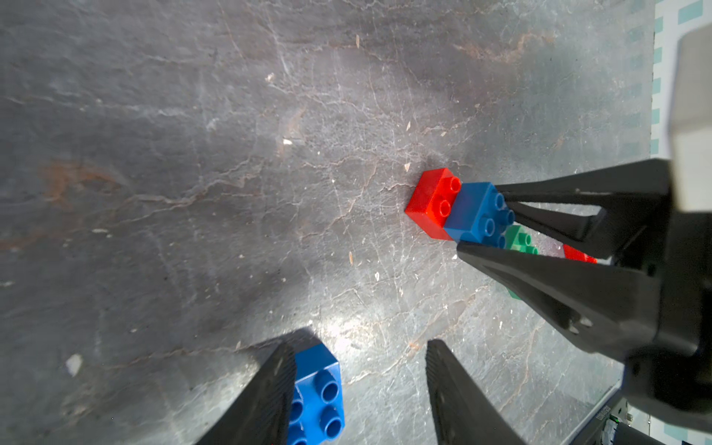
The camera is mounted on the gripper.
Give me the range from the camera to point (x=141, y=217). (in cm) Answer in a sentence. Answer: As far as I can tell, point (x=141, y=217) is 9.3 cm from the camera.
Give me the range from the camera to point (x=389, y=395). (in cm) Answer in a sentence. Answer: As far as I can tell, point (x=389, y=395) is 15.6 cm from the camera.
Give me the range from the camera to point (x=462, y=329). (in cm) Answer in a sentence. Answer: As far as I can tell, point (x=462, y=329) is 19.2 cm from the camera.
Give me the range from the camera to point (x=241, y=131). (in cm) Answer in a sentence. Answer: As far as I can tell, point (x=241, y=131) is 11.0 cm from the camera.
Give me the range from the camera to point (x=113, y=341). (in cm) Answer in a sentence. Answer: As far as I can tell, point (x=113, y=341) is 8.9 cm from the camera.
